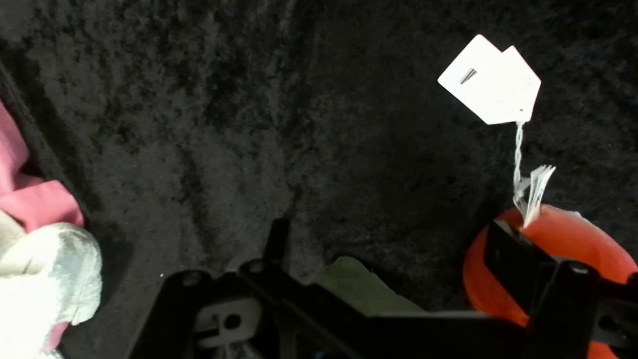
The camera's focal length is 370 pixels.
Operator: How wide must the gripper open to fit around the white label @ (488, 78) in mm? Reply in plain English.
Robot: The physical width of the white label @ (488, 78) comes out to 53 millimetres.
